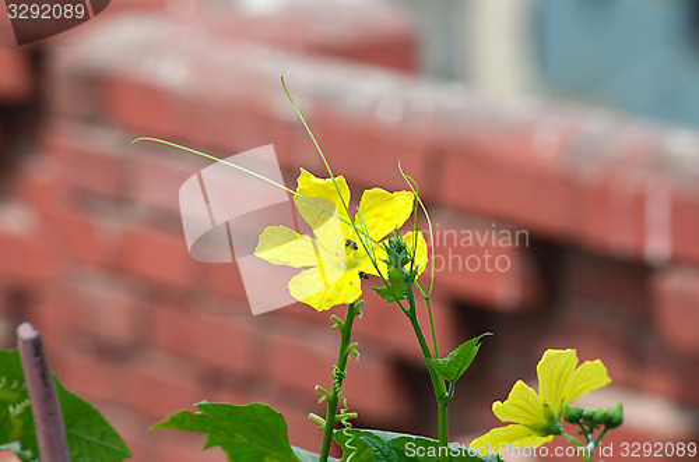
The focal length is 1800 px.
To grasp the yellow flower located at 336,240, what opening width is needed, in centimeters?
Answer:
~7.5 centimeters
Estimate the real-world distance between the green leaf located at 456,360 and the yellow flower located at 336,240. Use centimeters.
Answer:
~8.8 centimeters
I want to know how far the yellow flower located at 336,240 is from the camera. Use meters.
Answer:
~0.881 meters
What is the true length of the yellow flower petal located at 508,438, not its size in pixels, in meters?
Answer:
~0.042 meters
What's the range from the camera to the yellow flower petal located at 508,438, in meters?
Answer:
~0.920 meters
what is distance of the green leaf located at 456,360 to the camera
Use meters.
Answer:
~0.844 meters
